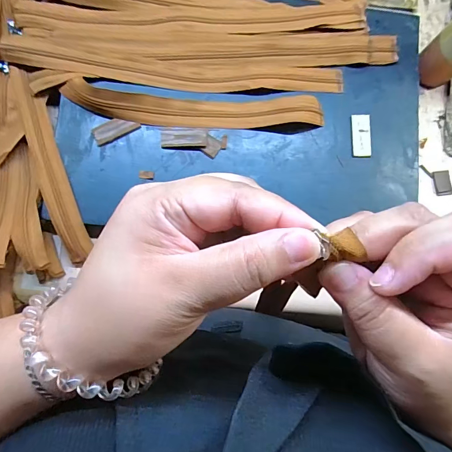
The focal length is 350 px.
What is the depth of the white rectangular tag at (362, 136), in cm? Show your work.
Edge pixels: (360, 114), (362, 157)
Actual size ≈ 4.9 cm
Size in pixels = √((362 - 360)² + (157 - 114)²) = 43 px
Distance = focal length × actual size / size in pixels = 350 × 4.9 / 43 = 39.9 cm
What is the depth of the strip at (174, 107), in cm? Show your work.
Edge pixels: (65, 97), (322, 115)
Actual size ≈ 27.2 cm
Size in pixels = √((322 - 65)² + (115 - 97)²) = 258 px
Distance = focal length × actual size / size in pixels = 350 × 27.2 / 258 = 36.9 cm
